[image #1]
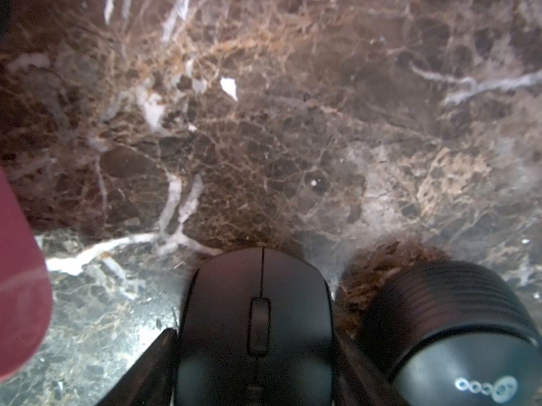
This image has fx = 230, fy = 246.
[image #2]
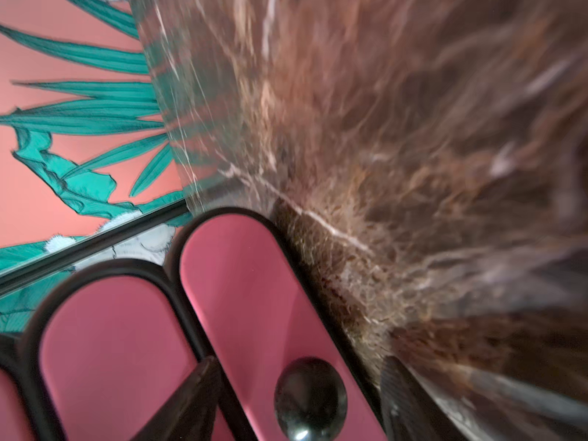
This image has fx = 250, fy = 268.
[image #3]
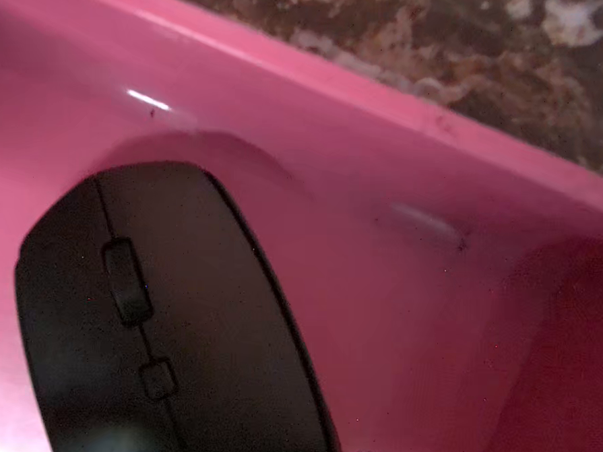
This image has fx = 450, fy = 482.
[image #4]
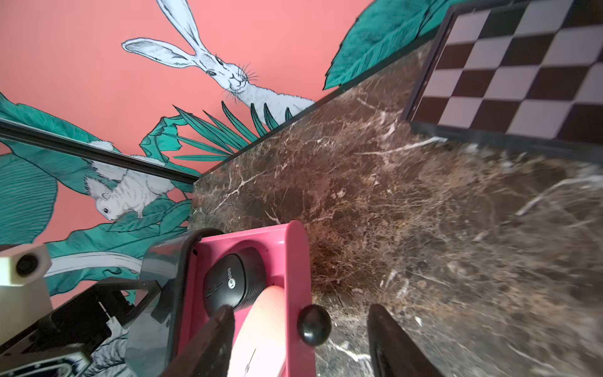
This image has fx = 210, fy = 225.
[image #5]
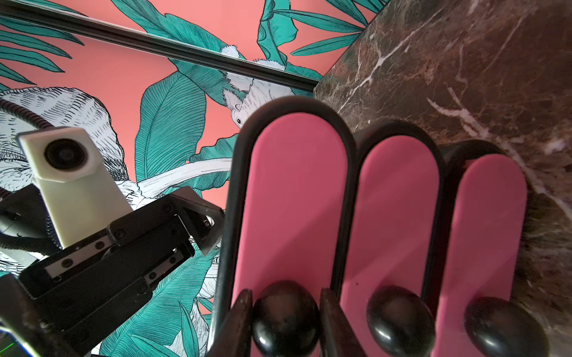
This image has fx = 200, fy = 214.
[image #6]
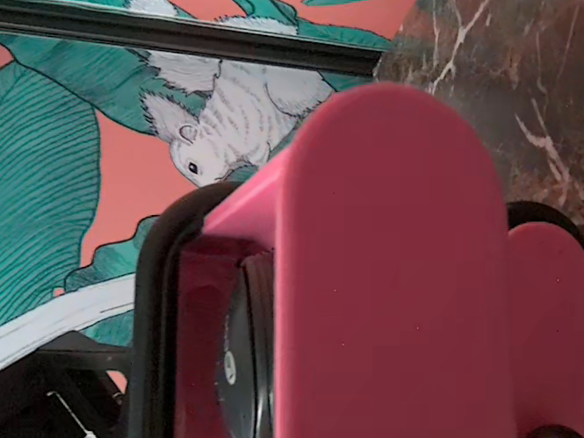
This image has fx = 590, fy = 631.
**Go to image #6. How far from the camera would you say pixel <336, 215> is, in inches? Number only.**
4.0

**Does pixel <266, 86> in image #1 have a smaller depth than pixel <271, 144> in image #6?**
Yes.

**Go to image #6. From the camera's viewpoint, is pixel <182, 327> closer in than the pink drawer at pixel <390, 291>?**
No.

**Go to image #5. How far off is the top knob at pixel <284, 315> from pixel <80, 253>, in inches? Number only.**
6.1

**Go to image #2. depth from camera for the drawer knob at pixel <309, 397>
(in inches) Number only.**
3.7

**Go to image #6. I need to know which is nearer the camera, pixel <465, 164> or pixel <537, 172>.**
pixel <465, 164>

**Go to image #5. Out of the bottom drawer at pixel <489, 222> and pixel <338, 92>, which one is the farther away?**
pixel <338, 92>

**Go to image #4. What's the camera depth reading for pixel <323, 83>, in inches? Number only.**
15.8

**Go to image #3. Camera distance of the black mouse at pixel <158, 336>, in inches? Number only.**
3.5

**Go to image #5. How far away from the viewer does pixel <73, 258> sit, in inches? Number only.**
5.5

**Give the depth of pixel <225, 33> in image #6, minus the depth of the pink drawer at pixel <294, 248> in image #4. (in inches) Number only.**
24.3

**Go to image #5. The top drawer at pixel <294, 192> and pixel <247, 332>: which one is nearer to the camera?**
pixel <247, 332>

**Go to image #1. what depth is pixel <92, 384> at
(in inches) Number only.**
3.8

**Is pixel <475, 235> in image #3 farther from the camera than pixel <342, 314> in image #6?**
Yes.

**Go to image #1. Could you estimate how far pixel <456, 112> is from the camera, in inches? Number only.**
3.8

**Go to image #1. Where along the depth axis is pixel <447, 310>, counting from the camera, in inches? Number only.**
3.3

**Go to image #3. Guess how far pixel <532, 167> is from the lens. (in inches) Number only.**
3.8

